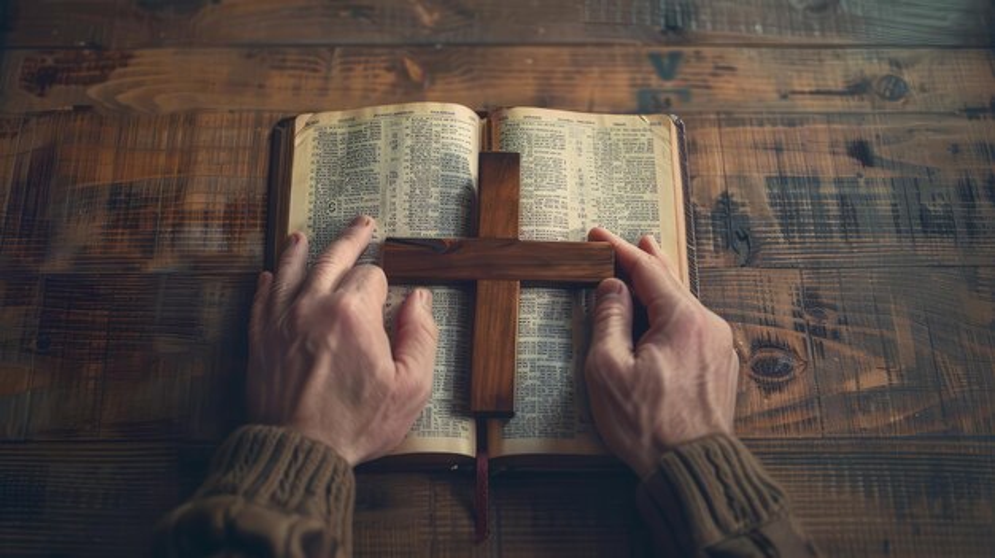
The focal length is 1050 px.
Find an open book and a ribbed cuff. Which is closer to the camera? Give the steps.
Open book: at (442, 199), depth ≈ 74.5 cm
Ribbed cuff: at (282, 472), depth ≈ 61.2 cm
Compare the depths: 61.2 < 74.5
Closer to the camera: ribbed cuff
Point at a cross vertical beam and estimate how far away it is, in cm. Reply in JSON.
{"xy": [496, 277], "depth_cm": 71.4}
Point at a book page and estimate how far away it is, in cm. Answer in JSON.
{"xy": [402, 202], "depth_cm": 74.4}
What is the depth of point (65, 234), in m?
0.765
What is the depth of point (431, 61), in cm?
81.9
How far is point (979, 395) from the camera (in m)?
0.733
